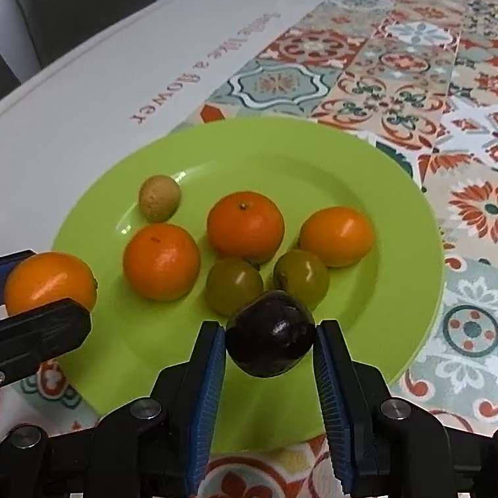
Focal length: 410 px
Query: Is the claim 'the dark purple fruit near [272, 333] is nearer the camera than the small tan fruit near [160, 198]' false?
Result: No.
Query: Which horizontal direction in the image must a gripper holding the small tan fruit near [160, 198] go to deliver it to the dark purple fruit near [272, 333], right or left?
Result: Right.
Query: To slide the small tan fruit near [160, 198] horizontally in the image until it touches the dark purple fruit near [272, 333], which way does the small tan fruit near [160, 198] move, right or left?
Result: Right.
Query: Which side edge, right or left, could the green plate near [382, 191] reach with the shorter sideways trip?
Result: Right.
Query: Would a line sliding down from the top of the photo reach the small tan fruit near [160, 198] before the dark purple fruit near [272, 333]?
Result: Yes.
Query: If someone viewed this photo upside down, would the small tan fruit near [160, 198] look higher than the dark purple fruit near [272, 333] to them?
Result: No.
